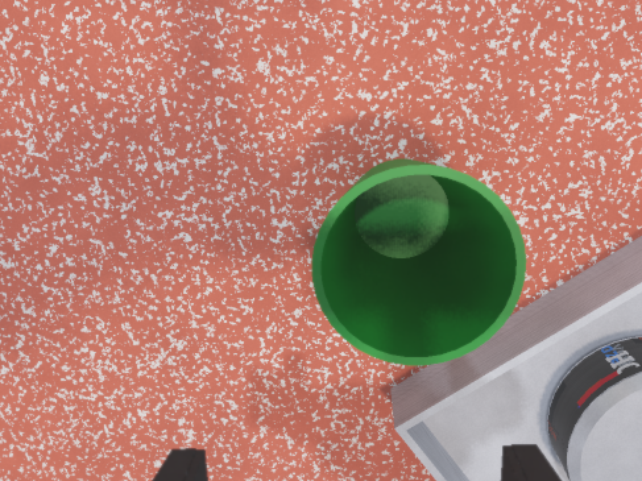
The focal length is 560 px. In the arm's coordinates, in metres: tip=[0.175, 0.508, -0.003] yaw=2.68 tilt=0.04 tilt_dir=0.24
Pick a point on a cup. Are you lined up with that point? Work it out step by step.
Cup: at (418, 264)
Going straight down, the gripper lands at: (356, 302)
Gap right in the image ~ 0.026 m
Gap up in the image ~ -0.001 m
Image right, in the arm's axes = (cos(yaw), sin(yaw)) = (cos(2.68), sin(2.68)) = (-0.895, 0.445)
Image up, in the arm's axes = (-sin(yaw), cos(yaw)) = (-0.445, -0.895)
Move = gap right * image right + gap up * image up = 0.026 * (-0.895, 0.445) + (-0.001) * (-0.445, -0.895) = (-0.023, 0.012) m
Goal = tip + move = (0.175, 0.508) + (-0.023, 0.012) = (0.152, 0.520) m
Distance to move = sqrt((-0.023)**2 + 0.012**2) = 0.026 m
Lined up (within 0.02 m)? 0.026 >= 0.02, so no
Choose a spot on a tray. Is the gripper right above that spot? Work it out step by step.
Tray: at (525, 393)
Going straight down, the gripper lands at: (356, 302)
Gap right in the image ~ 0.080 m
Gap up in the image ~ -0.071 m
Image right, in the arm's axes = (cos(yaw), sin(yaw)) = (cos(2.68), sin(2.68)) = (-0.895, 0.445)
Image up, in the arm's axes = (-sin(yaw), cos(yaw)) = (-0.445, -0.895)
Move = gap right * image right + gap up * image up = 0.080 * (-0.895, 0.445) + (-0.071) * (-0.445, -0.895) = (-0.040, 0.099) m
Goal = tip + move = (0.175, 0.508) + (-0.040, 0.099) = (0.135, 0.607) m
Distance to move = sqrt((-0.040)**2 + 0.099**2) = 0.107 m
Lined up (within 0.02 m)? 0.107 >= 0.02, so no
